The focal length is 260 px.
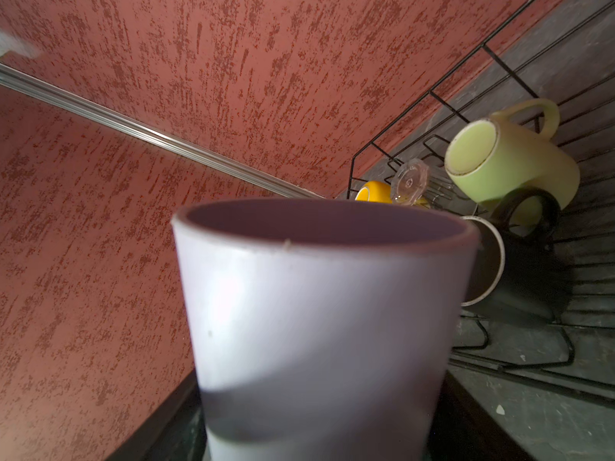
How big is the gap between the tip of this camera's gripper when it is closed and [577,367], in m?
0.288

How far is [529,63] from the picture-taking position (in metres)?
0.357

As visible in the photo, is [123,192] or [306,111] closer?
[306,111]

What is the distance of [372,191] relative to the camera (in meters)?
0.412

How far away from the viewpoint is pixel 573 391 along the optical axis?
0.230 metres

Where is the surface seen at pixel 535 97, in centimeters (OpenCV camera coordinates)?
(28.9, -15.8, 31.8)

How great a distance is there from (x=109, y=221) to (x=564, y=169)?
2.833ft

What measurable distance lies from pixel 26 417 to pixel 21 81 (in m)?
0.719

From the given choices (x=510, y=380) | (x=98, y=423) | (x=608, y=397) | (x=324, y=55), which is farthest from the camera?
(x=98, y=423)

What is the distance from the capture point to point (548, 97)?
12.59 inches

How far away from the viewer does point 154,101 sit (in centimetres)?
66.3

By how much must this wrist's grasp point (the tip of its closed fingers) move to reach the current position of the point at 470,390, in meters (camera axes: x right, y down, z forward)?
(0.195, 0.132, 0.216)

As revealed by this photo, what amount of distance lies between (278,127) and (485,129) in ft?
1.702

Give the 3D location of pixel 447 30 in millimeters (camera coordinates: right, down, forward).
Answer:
(231, -305, 413)

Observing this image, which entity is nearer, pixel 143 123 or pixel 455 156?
pixel 455 156

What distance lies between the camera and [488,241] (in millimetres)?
216

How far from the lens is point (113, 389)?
588 mm

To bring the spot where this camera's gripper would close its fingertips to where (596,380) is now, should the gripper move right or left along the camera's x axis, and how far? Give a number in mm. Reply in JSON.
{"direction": "right", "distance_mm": 248}

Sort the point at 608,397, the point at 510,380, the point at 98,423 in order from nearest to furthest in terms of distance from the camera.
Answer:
the point at 608,397 < the point at 510,380 < the point at 98,423

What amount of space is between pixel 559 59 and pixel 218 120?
0.672 metres

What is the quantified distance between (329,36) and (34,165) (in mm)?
742

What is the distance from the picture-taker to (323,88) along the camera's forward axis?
544 millimetres

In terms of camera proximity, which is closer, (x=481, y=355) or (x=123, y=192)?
(x=481, y=355)

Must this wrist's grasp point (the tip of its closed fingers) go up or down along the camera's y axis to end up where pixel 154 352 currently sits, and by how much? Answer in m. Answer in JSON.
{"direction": "down", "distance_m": 0.225}

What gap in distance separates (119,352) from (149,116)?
0.566m

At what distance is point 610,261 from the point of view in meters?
0.231

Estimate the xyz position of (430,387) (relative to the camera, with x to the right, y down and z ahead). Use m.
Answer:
(0.032, 0.038, 0.067)
